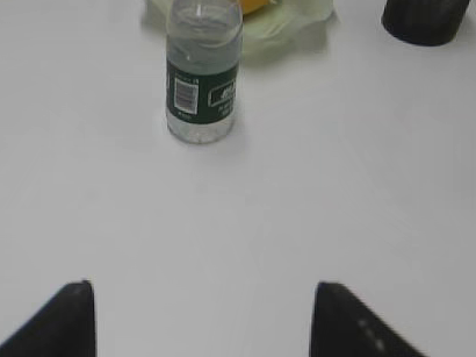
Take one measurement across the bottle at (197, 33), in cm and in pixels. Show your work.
Physical span ≈ 5.2 cm
Endpoints: (167, 33), (240, 35)
Apparent span = √((240 − 167)² + (35 − 33)²) = 73 px
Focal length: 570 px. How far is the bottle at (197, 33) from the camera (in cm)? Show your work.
Distance = focal length × physical span / apparent span = 570 × 5.2 / 73 = 40.6 cm
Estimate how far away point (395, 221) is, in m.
0.423
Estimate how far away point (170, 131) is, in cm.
48.5
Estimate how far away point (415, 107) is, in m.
0.516
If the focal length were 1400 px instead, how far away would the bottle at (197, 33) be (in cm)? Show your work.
Distance = focal length × physical span / apparent span = 1400 × 5.2 / 73 = 99.7 cm
